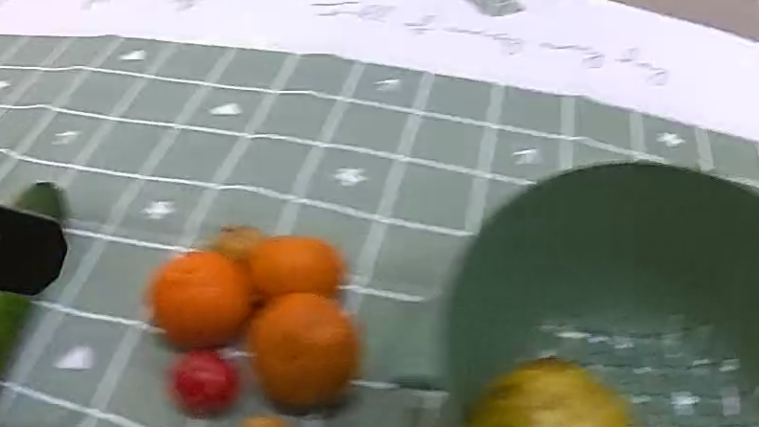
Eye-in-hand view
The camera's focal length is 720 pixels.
Query: If someone at the camera is told to take the rightmost of the two, which do they pick, the red fruit at (203,383) or the green colander?
Result: the green colander
Query: Of the two ends of the x-interval covering the green colander and the red fruit at (203,383), which, left or right, is set by the red fruit at (203,383)?
Result: left
